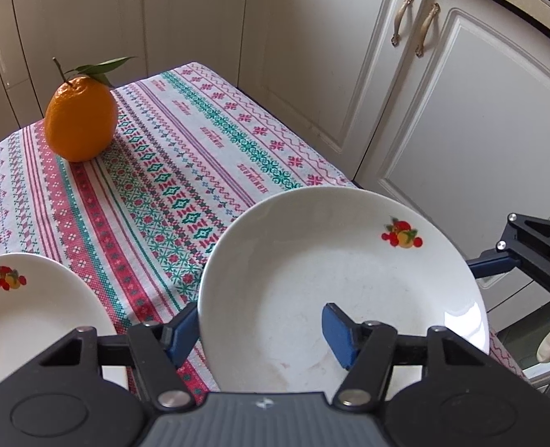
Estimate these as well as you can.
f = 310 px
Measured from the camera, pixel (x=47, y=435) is 3.7cm away.
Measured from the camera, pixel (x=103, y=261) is 20.4cm away.
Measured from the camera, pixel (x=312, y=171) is 29.5cm away.
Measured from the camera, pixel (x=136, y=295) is 19.3cm away.
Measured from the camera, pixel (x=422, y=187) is 74.6cm away.
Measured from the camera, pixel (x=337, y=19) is 67.3cm away.
